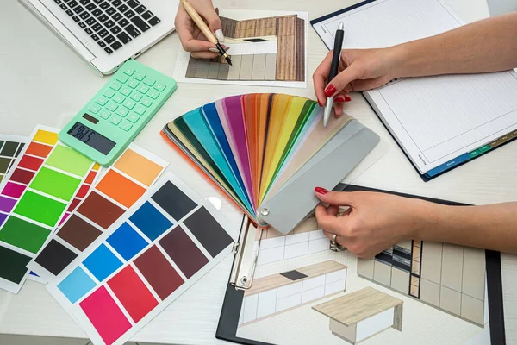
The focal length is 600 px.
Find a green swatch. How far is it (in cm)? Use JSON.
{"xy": [40, 208], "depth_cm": 76.3}
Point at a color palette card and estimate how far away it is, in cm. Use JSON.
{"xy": [253, 141], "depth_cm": 77.5}
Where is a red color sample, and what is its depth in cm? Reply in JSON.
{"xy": [133, 293], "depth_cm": 71.0}
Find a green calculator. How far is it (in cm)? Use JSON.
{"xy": [117, 112], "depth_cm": 81.7}
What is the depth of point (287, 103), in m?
0.793
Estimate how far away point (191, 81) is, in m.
0.847
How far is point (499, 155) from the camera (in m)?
0.768
